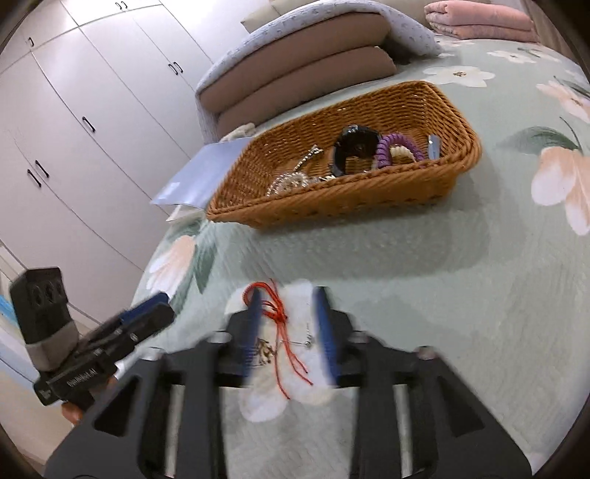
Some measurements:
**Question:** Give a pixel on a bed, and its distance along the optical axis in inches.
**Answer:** (479, 276), 4.6 in

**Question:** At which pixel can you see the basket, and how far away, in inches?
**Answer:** (457, 162), 4.5 in

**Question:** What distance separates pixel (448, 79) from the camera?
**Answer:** 11.9 in.

